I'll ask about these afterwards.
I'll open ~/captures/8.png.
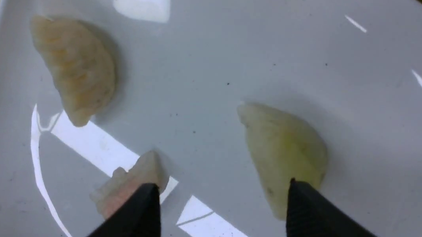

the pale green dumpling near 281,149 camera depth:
16 centimetres
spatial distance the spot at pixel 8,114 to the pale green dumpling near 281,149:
15 centimetres
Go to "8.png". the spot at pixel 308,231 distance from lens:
10 centimetres
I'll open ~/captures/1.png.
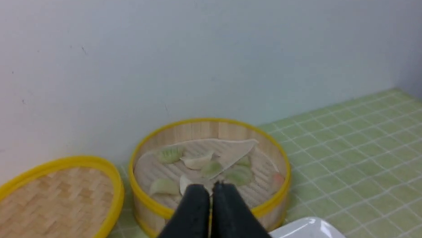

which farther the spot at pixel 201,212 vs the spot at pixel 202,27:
the spot at pixel 202,27
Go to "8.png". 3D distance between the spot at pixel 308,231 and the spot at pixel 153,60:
11 centimetres
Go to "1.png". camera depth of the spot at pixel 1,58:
57 centimetres
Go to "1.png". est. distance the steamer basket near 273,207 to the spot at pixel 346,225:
13 centimetres
